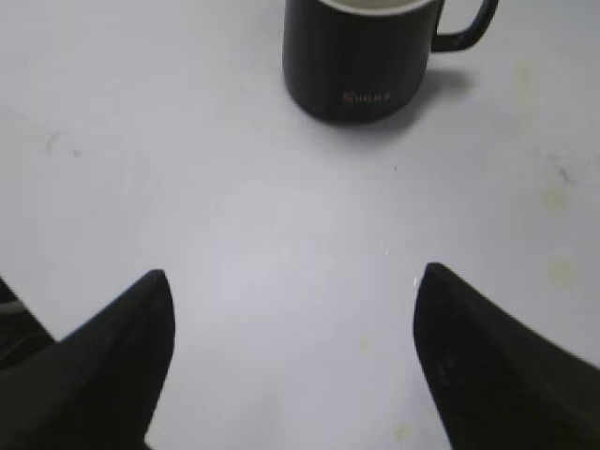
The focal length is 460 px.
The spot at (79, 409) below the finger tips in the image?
yes

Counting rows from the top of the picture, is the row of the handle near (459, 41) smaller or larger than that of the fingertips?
smaller

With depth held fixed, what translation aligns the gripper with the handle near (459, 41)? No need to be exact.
0.10 metres right, then 0.05 metres up

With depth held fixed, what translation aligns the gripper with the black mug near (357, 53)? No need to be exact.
0.03 metres right, then 0.05 metres up

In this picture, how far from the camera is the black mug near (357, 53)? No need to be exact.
about 0.23 metres

